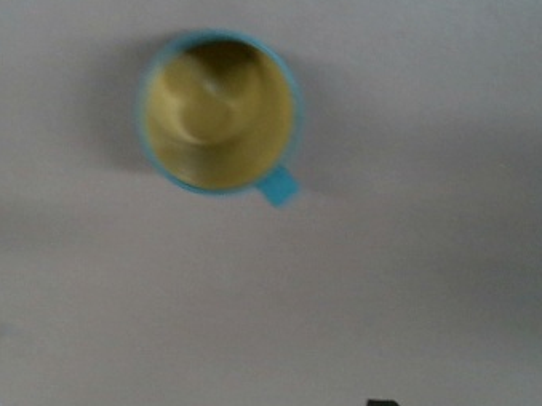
1. how far away is the spot at 3,400 from the spot at 499,248
Options: 122 cm | 38 cm | 68 cm | 21 cm
38 cm
2. Work out how far the spot at 408,10 is from the camera's viewpoint.
Options: 66 cm | 40 cm
40 cm
3. I want to know how far the spot at 357,234 is from the spot at 184,243.
Options: 26 cm | 12 cm
12 cm
4. What's the distance to the spot at 357,234 from the camera position?
Options: 16 cm | 44 cm | 27 cm
44 cm
5. Tell me the distance between the camera and the spot at 3,400.
Options: 87 cm | 44 cm
44 cm
6. Can you estimate how far the spot at 170,261 is from the spot at 245,197?
Options: 11 cm | 7 cm
7 cm
